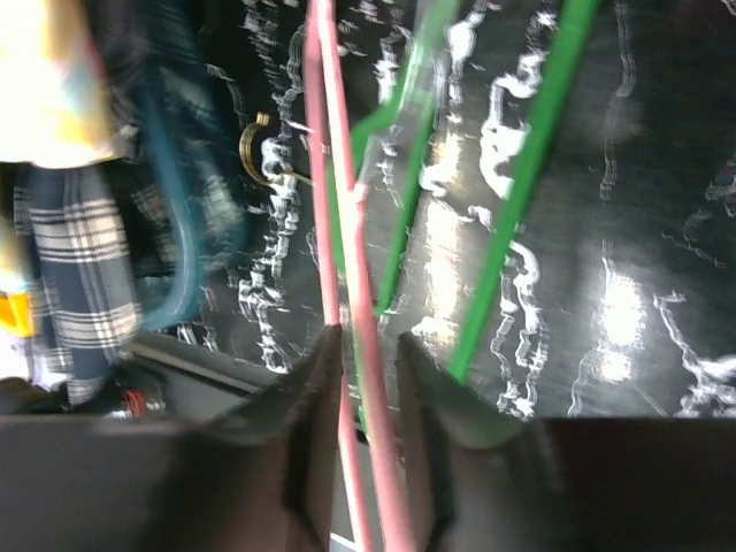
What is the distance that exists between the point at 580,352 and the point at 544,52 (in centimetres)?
16.6

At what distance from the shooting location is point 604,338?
25.4 centimetres

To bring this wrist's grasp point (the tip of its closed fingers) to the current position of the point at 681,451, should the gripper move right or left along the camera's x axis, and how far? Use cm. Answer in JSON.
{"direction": "right", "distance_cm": 2.4}

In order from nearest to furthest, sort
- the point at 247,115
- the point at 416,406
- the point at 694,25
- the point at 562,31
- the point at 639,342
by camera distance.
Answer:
the point at 416,406
the point at 694,25
the point at 562,31
the point at 639,342
the point at 247,115

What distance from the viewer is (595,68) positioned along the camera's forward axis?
21.8 cm

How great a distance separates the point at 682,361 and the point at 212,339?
0.39 m

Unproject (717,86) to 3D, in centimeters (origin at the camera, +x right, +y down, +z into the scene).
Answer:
(15.3, -8.6, 19.7)

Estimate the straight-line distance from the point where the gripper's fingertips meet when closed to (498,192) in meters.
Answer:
0.15

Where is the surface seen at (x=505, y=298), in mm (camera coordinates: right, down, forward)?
(82, 11, 277)

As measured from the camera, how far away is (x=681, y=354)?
0.774 feet

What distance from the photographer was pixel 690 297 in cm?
22.6

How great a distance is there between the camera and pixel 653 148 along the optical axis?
215 mm

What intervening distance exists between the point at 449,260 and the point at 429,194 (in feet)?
0.14

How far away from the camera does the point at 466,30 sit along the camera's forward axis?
0.795ft

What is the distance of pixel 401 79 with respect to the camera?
26.9 cm

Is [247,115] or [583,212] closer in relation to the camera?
[583,212]

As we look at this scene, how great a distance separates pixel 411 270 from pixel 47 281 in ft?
0.79

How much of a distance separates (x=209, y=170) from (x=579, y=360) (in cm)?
28.2

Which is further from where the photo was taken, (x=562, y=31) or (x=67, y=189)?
(x=67, y=189)

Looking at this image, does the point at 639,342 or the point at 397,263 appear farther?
the point at 397,263

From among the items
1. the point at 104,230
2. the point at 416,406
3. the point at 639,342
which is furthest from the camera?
the point at 104,230

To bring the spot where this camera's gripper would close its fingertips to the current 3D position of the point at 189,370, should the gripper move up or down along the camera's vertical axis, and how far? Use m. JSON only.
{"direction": "down", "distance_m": 0.078}

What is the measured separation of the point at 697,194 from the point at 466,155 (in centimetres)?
11.7

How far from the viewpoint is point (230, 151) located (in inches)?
13.89

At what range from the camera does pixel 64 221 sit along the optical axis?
10.52 inches

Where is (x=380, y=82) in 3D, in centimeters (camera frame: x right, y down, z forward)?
(0.5, -12.2, 27.6)

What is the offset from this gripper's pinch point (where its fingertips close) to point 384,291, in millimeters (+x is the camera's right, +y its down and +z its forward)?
(10, -12, 171)
